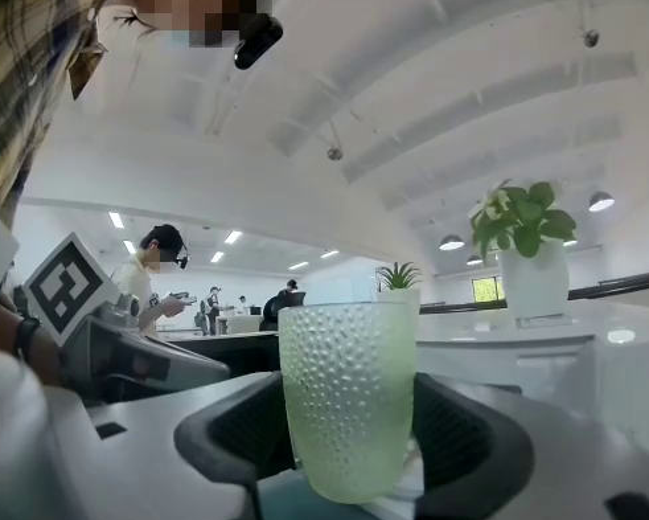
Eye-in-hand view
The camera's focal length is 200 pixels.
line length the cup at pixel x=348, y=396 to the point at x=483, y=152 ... 4.31 m
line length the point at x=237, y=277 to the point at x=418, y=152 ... 5.21 m
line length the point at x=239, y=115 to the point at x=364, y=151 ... 2.05 m
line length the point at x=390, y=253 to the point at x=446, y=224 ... 1.62 m
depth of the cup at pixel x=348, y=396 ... 0.07 m
